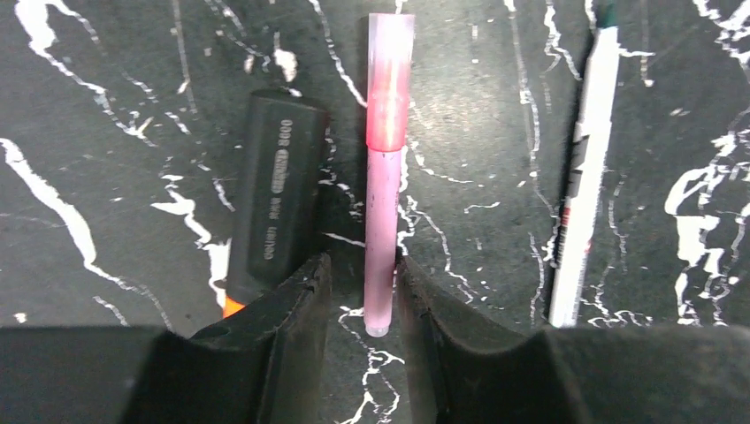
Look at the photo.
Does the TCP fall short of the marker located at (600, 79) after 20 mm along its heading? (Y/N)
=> Y
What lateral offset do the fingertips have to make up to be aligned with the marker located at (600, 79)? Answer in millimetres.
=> 78 mm to the right
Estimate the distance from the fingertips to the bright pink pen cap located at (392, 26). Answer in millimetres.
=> 83 mm
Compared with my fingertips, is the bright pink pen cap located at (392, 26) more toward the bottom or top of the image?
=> top
